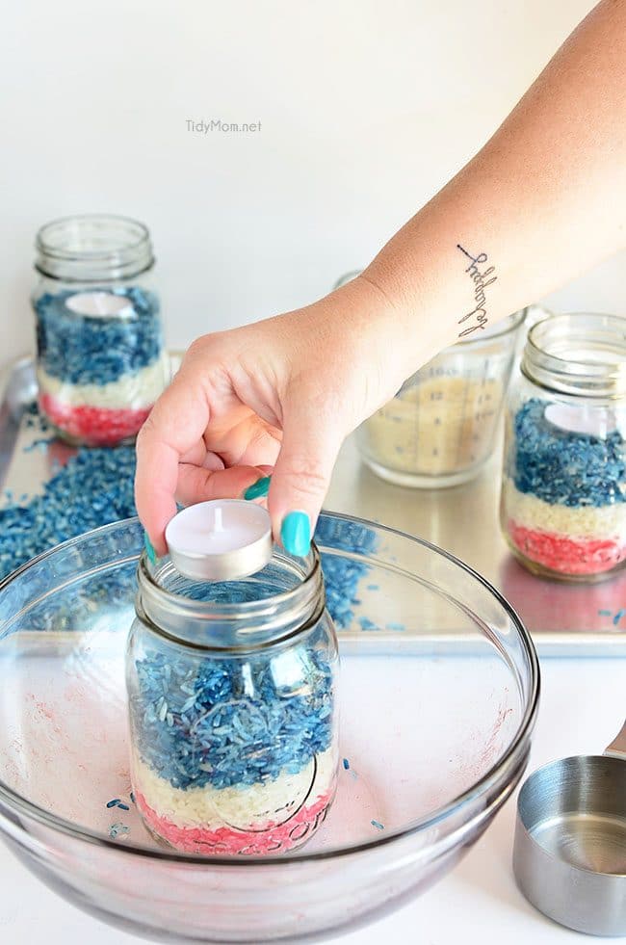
<question>The glass measuring cup at (444, 412) and the white tealight candle at (220, 539): distance? Give it in m. Number only.</question>
<answer>0.353</answer>
<question>Which is the far one, the white tealight candle at (220, 539) or the glass measuring cup at (444, 412)?</question>
<answer>glass measuring cup</answer>
<question>Tell me the distance between the glass jar at (233, 707) and the spot at (156, 5). Give it in m. Number only.</question>
<answer>0.482</answer>
